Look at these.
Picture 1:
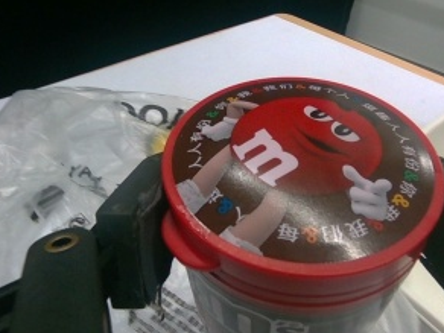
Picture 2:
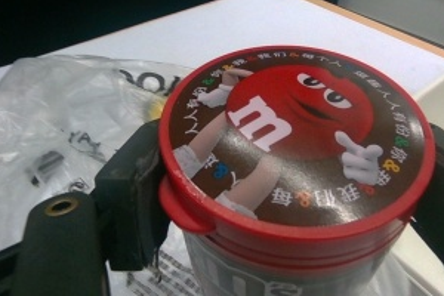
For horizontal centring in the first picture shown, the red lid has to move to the left.
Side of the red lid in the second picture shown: right.
